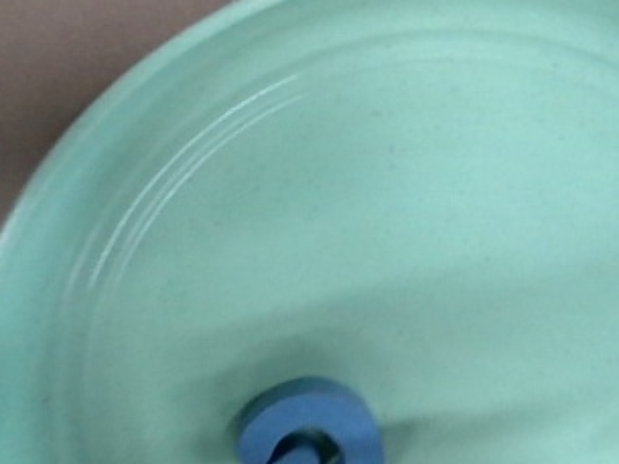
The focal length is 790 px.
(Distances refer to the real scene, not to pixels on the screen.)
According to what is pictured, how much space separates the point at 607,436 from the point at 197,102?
12.1 centimetres

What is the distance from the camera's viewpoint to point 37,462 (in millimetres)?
169

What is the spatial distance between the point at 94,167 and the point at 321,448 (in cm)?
8.1

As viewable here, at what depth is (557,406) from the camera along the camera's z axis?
0.594 ft

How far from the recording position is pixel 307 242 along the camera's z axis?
0.560ft

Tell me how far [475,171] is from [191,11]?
2.69 inches

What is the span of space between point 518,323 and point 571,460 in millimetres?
37

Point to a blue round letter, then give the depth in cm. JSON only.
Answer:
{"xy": [311, 450], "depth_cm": 17.6}

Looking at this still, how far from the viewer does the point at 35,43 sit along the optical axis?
16.3 cm

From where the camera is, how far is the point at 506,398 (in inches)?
7.10

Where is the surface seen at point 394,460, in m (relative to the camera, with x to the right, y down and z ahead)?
(0.020, 0.053, 0.184)

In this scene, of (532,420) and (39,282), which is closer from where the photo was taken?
(39,282)

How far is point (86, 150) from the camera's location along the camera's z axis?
147 millimetres

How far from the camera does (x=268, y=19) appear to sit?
0.473 ft

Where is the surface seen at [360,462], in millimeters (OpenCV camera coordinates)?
(11, 51, 176)

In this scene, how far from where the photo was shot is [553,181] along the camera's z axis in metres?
0.168
